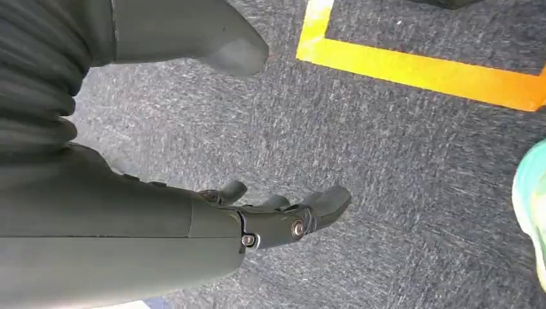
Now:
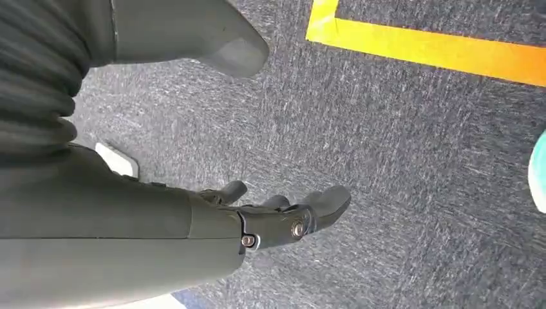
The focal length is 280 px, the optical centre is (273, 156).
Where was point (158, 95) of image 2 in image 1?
[149, 108]
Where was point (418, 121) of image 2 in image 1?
[405, 141]
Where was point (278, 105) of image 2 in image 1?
[268, 121]
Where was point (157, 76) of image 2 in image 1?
[148, 90]
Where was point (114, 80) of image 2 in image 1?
[105, 92]
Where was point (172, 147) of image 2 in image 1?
[161, 161]
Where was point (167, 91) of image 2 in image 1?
[158, 105]
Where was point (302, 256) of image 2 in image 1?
[290, 274]
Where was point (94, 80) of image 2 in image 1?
[85, 91]
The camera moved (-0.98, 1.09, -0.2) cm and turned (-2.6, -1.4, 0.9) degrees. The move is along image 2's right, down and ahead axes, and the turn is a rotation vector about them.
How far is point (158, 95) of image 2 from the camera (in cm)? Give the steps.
Match in image 1: (149, 108)
Lens distortion: small
Corrected for the turn = (149, 108) rotated by (2.6, 1.4, -0.9) degrees = (155, 97)
Disparity in x = 155 - 158 = -3 px, too small to triangulate
Estimated depth ≈ 102.3 cm
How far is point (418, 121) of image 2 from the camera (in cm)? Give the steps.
Match in image 1: (405, 141)
Lens distortion: small
Corrected for the turn = (405, 141) rotated by (2.6, 1.4, -0.9) degrees = (414, 126)
Disparity in y = 126 - 121 = 5 px, too small to triangulate
Estimated depth ≈ 60.3 cm
